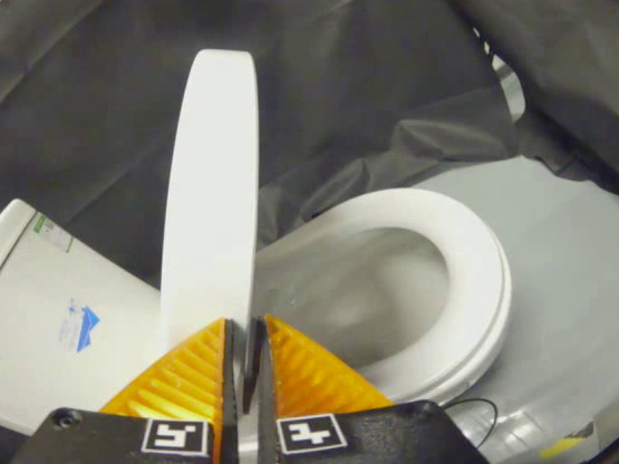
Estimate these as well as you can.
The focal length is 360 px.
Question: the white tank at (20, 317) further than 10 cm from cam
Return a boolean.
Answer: True

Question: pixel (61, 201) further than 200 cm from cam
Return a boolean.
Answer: False

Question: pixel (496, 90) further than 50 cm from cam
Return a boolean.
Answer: True

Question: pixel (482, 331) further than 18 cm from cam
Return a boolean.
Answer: True

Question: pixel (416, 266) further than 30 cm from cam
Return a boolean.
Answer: True

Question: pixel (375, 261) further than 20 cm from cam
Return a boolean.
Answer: True

